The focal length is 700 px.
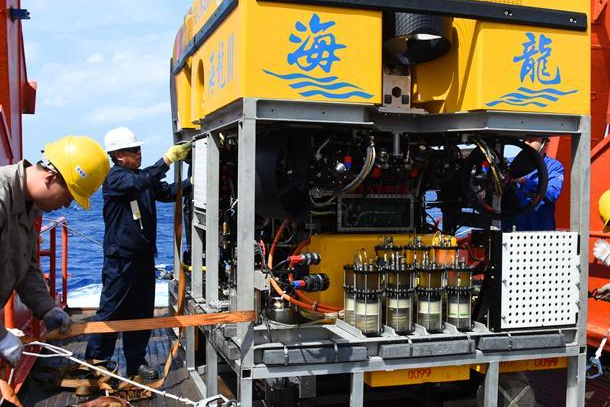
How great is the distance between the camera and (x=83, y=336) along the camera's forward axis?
307 inches

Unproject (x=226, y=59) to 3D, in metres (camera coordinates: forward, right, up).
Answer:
(4.74, -0.52, 0.96)

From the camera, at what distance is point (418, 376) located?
4.72m

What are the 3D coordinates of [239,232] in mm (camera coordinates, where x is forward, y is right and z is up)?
(4408, -410, -182)

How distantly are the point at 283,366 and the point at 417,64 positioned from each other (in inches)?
92.9

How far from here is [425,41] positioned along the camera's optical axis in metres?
4.75

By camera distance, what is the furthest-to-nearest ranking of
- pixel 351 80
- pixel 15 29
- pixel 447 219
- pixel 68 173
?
pixel 15 29, pixel 447 219, pixel 351 80, pixel 68 173

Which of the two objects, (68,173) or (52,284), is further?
(52,284)

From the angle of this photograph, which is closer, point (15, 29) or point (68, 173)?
point (68, 173)

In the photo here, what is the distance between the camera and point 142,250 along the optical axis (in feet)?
20.7

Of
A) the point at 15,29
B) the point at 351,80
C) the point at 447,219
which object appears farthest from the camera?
the point at 15,29

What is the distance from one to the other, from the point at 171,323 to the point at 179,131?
3637 mm

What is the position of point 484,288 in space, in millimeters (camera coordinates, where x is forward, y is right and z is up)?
(4995, 1282, -607)

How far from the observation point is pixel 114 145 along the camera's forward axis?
6306 mm

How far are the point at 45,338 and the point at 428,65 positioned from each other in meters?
3.14

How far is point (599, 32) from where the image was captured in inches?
324

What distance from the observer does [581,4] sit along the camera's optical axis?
4.91 metres

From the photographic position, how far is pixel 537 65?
15.7 ft

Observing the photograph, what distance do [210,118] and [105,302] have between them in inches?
80.9

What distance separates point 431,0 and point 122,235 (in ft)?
11.1

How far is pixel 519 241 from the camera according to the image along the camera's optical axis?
484 cm

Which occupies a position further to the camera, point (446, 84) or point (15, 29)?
point (15, 29)

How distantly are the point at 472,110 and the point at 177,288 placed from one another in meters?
3.75
